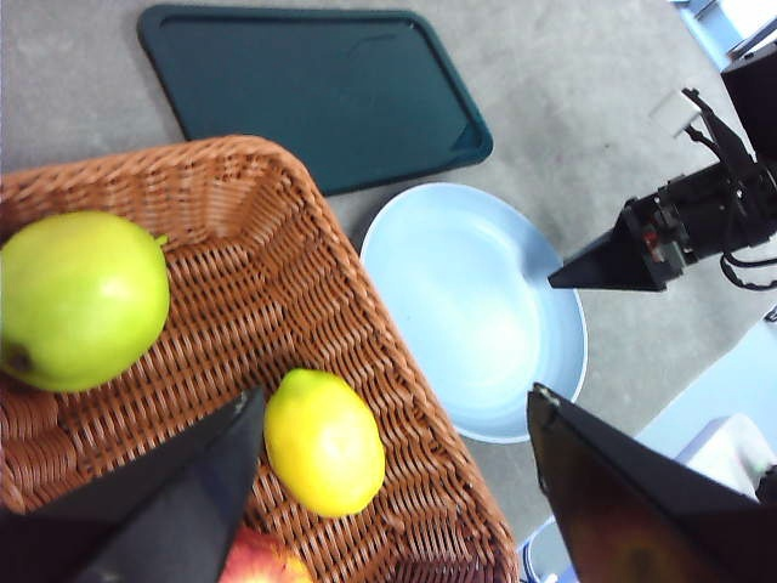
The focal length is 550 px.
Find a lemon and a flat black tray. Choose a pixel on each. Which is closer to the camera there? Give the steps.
Lemon: at (322, 441), depth ≈ 26.2 cm
Flat black tray: at (317, 91), depth ≈ 44.0 cm
Depths: 26.2 < 44.0
Answer: lemon
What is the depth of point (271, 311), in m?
0.337
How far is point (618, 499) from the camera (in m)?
0.090
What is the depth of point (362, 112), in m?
0.456
